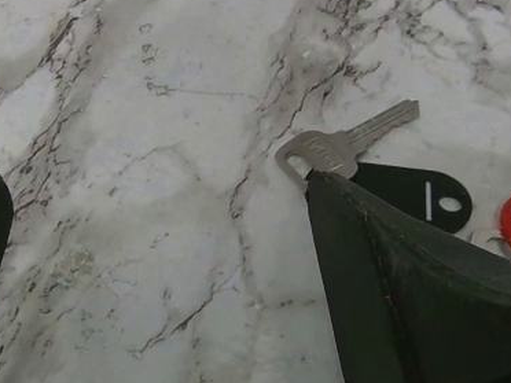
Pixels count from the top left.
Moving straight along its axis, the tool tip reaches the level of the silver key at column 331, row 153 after 2.2cm.
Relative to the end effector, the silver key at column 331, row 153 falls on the right.
